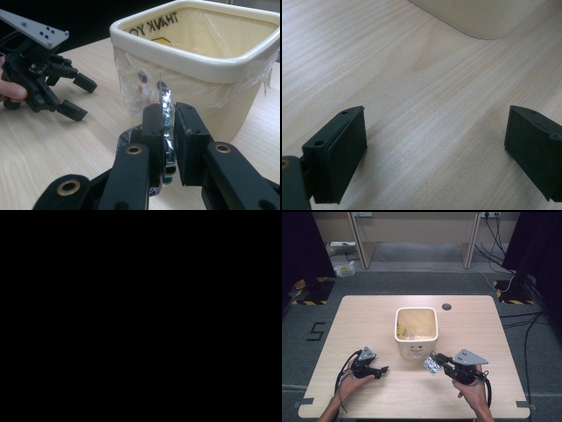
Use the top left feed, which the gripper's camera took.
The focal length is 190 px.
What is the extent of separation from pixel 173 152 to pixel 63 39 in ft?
0.88

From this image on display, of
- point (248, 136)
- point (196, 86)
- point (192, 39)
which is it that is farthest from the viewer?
point (192, 39)

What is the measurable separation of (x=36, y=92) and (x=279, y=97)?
1.324ft

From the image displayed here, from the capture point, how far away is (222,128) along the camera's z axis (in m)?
0.20

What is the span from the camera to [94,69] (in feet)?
1.47

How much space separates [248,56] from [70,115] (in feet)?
0.83

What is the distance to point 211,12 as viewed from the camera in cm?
26.7

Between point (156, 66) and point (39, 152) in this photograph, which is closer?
point (156, 66)

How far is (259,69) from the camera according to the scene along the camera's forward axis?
0.16 m

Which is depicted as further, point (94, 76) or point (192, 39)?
point (94, 76)

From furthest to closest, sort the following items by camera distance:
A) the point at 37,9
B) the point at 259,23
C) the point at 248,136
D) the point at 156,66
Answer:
1. the point at 37,9
2. the point at 248,136
3. the point at 259,23
4. the point at 156,66

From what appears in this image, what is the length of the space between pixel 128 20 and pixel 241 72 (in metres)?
0.15

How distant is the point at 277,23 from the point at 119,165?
24.7 centimetres

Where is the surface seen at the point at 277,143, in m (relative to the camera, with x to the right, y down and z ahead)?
(0.193, 0.054, 0.254)

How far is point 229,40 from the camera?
0.27m

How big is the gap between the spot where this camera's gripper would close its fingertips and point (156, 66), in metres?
0.08

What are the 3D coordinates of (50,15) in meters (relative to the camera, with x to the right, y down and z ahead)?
(-0.362, -0.368, 0.795)

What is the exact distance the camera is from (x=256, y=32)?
233mm

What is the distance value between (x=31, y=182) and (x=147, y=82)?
7.37 inches

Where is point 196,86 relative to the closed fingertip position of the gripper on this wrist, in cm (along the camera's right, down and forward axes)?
(3.2, -2.2, 4.3)

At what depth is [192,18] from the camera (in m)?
0.29

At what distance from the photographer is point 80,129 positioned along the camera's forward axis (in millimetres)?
301

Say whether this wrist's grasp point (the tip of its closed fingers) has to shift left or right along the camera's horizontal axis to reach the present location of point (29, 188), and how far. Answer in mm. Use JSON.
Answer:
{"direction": "left", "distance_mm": 146}

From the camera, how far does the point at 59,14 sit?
81.5cm

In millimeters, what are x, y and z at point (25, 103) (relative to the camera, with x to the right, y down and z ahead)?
(-210, -2, 362)

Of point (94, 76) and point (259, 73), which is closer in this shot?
point (259, 73)

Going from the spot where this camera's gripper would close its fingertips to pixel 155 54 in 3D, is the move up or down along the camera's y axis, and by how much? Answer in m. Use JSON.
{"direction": "up", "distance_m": 0.052}
